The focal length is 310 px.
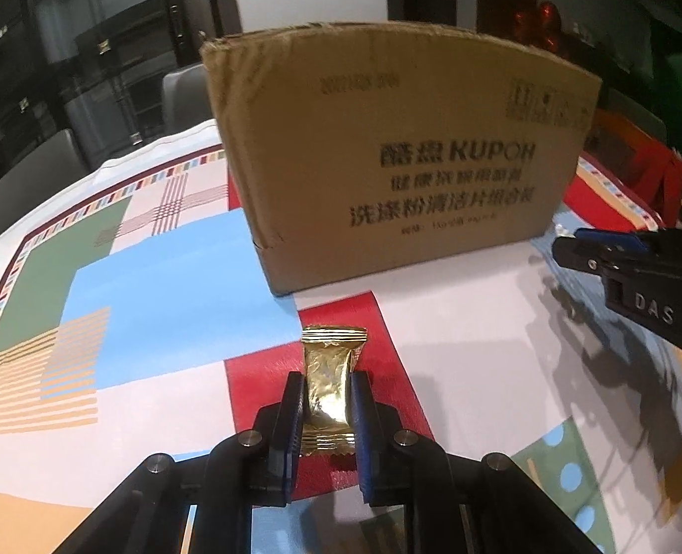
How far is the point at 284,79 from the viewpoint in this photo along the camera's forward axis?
0.316 ft

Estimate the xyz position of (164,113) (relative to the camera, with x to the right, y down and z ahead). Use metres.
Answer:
(-0.455, -0.446, 0.626)

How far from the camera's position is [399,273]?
0.662 ft

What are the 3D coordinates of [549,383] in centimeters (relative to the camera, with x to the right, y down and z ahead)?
(12.6, 6.0, 14.4)

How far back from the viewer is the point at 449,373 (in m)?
0.155

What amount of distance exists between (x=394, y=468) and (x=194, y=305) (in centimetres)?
17.5

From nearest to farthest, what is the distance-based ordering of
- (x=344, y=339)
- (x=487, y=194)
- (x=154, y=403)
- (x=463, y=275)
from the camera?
(x=344, y=339)
(x=154, y=403)
(x=487, y=194)
(x=463, y=275)

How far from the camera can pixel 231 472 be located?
55 millimetres

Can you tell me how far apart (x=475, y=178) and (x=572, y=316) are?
0.122 metres

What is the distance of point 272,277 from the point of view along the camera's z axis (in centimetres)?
17.8

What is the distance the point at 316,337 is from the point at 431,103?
0.379ft

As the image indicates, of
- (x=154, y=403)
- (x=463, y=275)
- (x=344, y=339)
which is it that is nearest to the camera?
(x=344, y=339)

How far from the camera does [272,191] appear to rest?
0.439 feet

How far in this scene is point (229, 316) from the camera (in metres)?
0.186

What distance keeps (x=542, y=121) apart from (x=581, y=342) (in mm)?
144

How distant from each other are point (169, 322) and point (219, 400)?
73mm

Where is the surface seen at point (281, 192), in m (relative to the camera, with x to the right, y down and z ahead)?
(-0.027, -0.039, 0.136)

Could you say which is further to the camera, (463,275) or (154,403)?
(463,275)

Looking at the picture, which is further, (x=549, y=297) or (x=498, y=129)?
(x=549, y=297)

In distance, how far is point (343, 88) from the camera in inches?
4.15

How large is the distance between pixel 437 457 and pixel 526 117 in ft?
0.551

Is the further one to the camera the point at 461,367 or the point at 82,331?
the point at 82,331

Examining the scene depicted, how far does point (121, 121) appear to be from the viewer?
3.317 feet
